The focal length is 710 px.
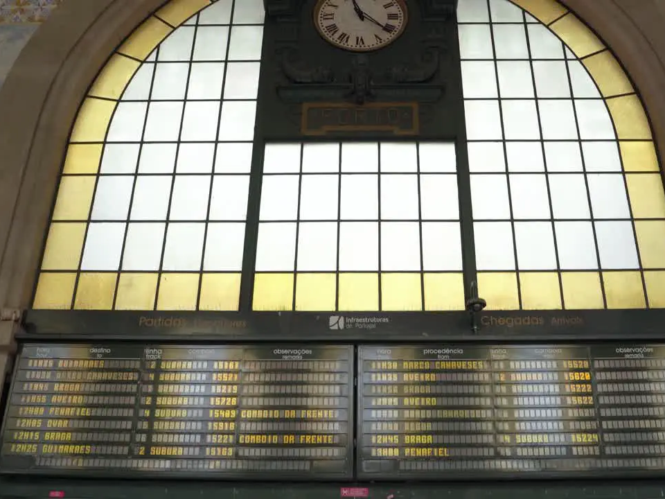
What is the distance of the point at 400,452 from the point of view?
6.54 meters

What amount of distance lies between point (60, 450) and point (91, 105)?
13.8 ft

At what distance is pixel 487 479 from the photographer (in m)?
6.44

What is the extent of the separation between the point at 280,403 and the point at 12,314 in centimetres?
289

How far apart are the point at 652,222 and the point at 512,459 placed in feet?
10.5

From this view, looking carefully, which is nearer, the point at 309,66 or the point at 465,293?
the point at 465,293

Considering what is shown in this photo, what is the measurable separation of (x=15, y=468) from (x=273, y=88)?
4989mm

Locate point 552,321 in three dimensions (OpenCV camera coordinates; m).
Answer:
(2.26, 0.74, 7.19)

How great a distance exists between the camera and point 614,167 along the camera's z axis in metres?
8.10

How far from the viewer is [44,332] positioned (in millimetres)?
7382

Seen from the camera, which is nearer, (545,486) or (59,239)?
(545,486)

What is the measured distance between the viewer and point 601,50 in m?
8.81

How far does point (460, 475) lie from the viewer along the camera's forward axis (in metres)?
6.43

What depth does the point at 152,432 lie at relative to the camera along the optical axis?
6.74m

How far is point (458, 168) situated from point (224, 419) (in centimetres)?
381

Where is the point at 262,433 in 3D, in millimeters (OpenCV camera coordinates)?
(-648, 1719, 6673)

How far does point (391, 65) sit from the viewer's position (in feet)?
28.8

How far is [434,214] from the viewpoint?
25.9 feet

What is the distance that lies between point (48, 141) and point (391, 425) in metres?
5.11

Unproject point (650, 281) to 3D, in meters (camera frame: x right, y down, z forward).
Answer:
(3.41, 0.34, 7.47)

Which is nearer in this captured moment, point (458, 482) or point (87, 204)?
point (458, 482)
